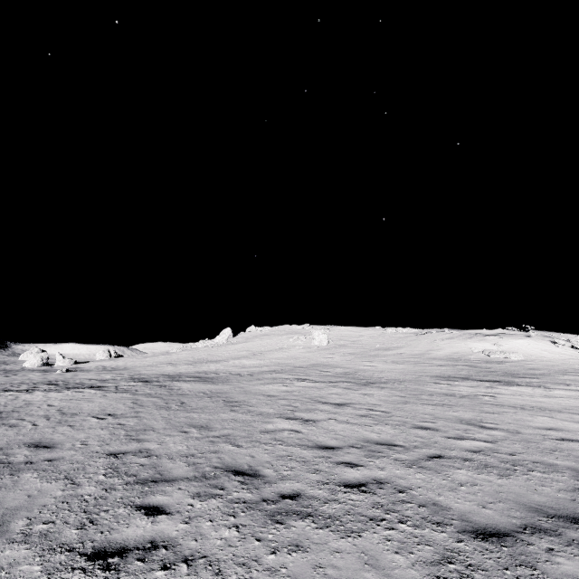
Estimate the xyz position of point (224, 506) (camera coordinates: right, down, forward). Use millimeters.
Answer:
(-1093, 3660, 4891)

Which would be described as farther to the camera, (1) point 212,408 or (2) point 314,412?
(1) point 212,408

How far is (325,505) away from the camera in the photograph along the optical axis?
4953 mm

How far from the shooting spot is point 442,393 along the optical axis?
51.0 ft

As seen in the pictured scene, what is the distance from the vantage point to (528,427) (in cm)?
980

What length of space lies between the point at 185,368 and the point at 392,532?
106ft

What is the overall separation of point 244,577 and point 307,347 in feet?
131

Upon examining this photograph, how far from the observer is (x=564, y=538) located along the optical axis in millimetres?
4125

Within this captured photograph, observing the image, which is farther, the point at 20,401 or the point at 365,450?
the point at 20,401

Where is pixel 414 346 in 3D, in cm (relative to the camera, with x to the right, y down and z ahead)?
(1615, 729, 3731)

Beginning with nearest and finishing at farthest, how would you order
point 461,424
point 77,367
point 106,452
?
point 106,452
point 461,424
point 77,367

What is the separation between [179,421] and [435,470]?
8.29 m

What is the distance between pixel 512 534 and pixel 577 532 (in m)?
1.01

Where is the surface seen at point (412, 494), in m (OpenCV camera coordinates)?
(2.29, 3.79, 5.36)

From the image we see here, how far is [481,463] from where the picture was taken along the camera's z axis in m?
6.82

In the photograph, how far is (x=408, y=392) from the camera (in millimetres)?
16000

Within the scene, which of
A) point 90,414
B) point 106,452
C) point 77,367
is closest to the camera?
point 106,452

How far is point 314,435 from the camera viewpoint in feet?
29.1

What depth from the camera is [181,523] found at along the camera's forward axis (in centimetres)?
439

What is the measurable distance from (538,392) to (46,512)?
21.2 meters

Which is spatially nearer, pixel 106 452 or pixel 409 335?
pixel 106 452

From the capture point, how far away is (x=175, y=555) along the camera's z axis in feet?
12.1

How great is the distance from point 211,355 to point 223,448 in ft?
126
